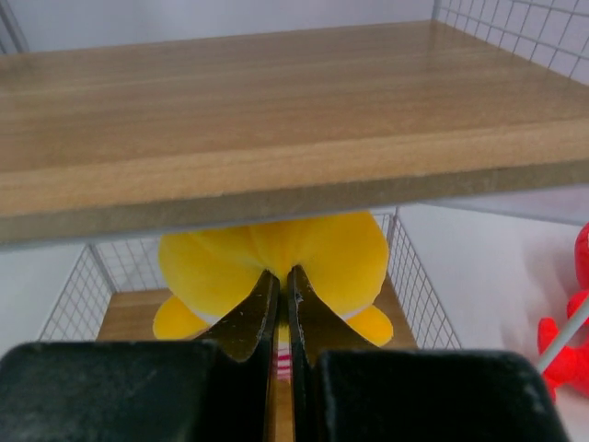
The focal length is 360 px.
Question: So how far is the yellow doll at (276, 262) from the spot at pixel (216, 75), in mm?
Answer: Approx. 93 mm.

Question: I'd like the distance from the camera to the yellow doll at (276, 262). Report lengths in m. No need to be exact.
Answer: Approx. 0.13 m.

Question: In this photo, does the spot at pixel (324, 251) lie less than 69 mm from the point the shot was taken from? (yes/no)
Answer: No.

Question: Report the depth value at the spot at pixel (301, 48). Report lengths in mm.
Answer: Approx. 196 mm.

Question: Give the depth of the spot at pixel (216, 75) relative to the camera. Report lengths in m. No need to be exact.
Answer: Approx. 0.17 m.

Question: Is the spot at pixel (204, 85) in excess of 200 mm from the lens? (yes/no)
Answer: No.

